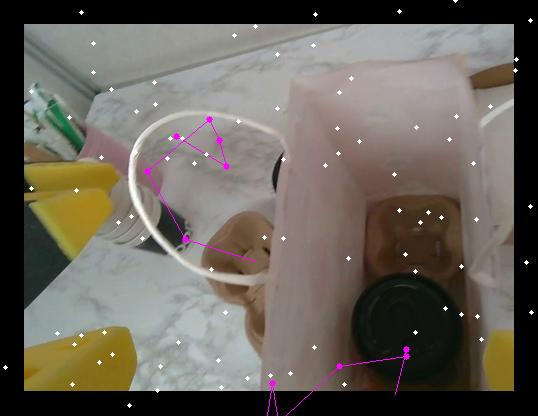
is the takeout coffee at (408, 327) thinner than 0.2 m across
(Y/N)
Y.
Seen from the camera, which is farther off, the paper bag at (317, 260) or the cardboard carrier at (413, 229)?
The cardboard carrier.
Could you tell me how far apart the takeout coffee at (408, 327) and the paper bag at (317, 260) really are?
0.089 m.
